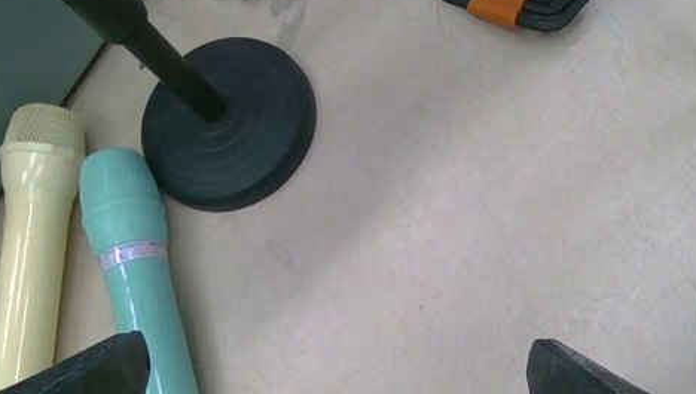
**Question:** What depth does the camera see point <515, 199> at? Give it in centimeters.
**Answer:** 33.5cm

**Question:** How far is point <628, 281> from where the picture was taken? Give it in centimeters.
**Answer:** 30.6cm

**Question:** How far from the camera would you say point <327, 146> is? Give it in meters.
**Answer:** 0.377m

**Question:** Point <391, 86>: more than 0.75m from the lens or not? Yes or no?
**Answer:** No

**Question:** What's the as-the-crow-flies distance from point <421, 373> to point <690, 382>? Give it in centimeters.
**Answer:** 12.5cm

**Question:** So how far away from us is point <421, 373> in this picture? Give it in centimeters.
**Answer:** 31.8cm

